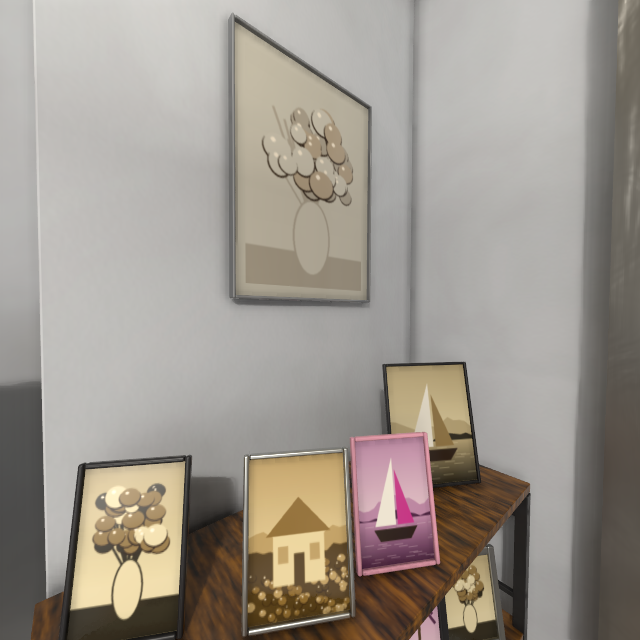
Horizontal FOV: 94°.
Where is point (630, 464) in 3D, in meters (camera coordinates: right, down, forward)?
(0.534, 0.248, 0.511)

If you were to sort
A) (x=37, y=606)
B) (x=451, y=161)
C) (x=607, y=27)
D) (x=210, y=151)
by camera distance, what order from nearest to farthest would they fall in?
(x=37, y=606) < (x=210, y=151) < (x=607, y=27) < (x=451, y=161)

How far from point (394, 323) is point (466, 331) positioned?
199 mm

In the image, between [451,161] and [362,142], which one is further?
[451,161]

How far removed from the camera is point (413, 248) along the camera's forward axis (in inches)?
37.42

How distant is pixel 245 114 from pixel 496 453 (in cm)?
97.6

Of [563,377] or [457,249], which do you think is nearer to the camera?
[563,377]

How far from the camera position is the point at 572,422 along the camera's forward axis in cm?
65.4

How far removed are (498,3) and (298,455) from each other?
1.150m

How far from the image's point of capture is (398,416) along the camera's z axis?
667mm

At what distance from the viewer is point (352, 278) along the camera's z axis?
0.772 metres

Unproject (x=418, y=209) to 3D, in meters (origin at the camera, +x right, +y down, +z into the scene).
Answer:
(0.310, -0.347, 0.935)

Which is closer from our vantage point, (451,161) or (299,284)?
(299,284)

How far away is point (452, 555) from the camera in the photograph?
47.0cm

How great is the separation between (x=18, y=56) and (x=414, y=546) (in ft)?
4.096

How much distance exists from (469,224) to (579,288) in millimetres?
301

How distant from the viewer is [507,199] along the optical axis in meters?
0.745

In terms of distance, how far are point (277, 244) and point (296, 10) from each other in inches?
20.61

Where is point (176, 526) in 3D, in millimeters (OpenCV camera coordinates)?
(-179, 257, 371)

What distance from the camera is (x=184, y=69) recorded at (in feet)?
1.674

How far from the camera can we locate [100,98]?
438 mm

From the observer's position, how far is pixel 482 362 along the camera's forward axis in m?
0.796

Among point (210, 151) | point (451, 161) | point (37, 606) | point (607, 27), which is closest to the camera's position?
point (37, 606)
